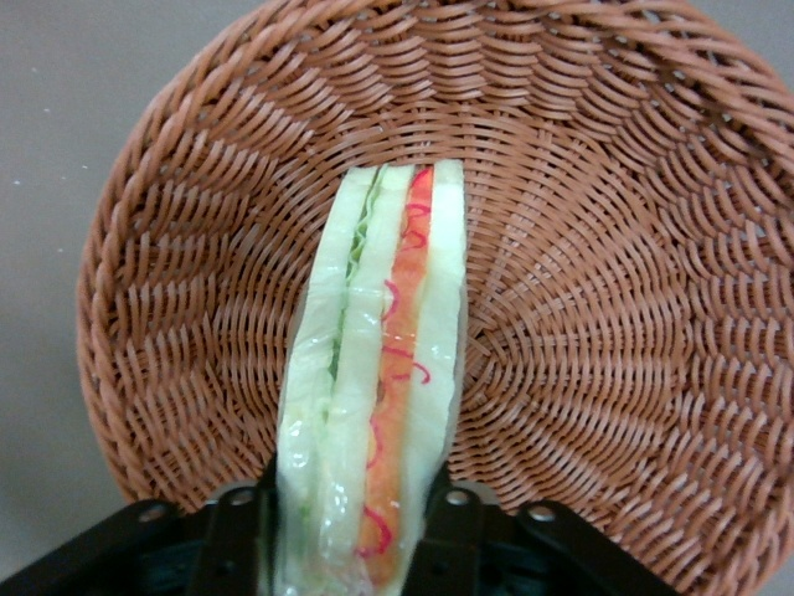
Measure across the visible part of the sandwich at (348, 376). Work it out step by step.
Physical size ≈ 5.1 cm
Edge pixels: (285, 372), (461, 384)
Size in the image = √((461 - 285)² + (384 - 372)²) = 176 px
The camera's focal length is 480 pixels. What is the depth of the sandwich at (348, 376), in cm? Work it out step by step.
Depth = focal length × physical size / size in the image = 480 × 5.1 / 176 = 13.9 cm
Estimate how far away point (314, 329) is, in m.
0.143
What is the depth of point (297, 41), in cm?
16.1
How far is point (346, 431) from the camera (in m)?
0.130
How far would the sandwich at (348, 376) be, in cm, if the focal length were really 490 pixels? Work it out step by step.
Depth = focal length × physical size / size in the image = 490 × 5.1 / 176 = 14.2 cm
